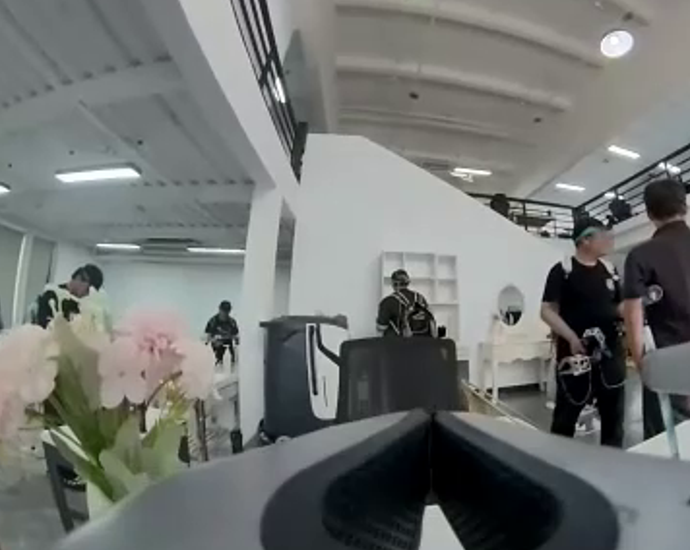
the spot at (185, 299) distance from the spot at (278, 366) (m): 4.78
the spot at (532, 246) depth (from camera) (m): 3.95
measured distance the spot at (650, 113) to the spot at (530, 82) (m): 2.87
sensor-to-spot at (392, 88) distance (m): 6.15
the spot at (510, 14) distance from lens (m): 3.71
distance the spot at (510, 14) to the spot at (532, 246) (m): 4.52
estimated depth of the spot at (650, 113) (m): 3.46
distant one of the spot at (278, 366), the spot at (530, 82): spot at (530, 82)
